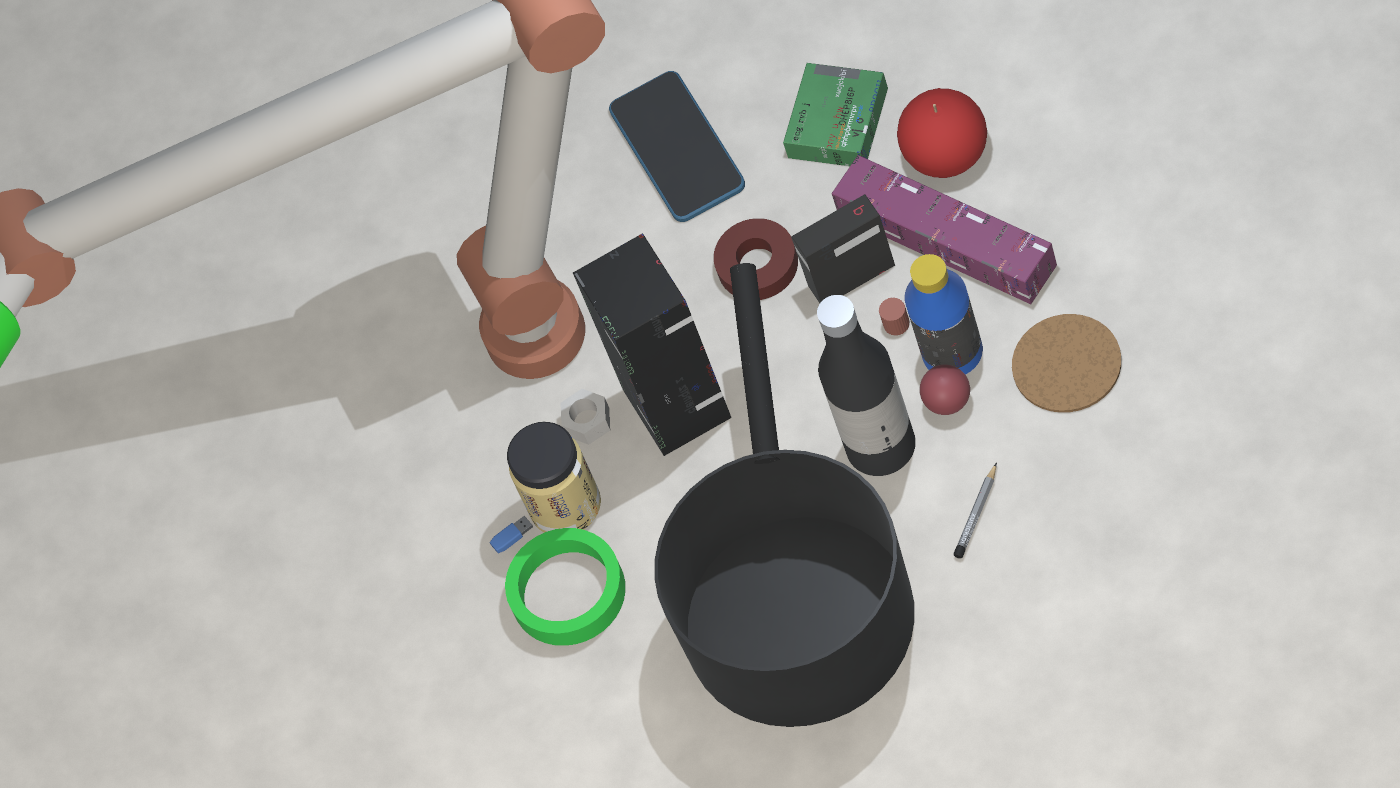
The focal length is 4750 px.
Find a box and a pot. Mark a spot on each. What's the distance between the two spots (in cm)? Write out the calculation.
Box: pixel (843, 249), depth: about 403.2 cm
Pot: pixel (783, 568), depth: about 397.0 cm
Difference across the image: about 27.3 cm
Depth difference = 403.2 - 397.0 = 6.2 cm
Straight-line distance = sqrt(difference across the image^2 + depth difference^2) = sqrt(27.3^2 + 6.2^2) = 28.0 cm
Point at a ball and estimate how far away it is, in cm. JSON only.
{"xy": [944, 389], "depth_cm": 398.0}
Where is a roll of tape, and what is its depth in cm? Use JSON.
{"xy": [754, 239], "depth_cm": 411.4}
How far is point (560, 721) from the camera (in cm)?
394.6
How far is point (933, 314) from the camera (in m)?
3.942
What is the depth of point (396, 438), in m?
4.107
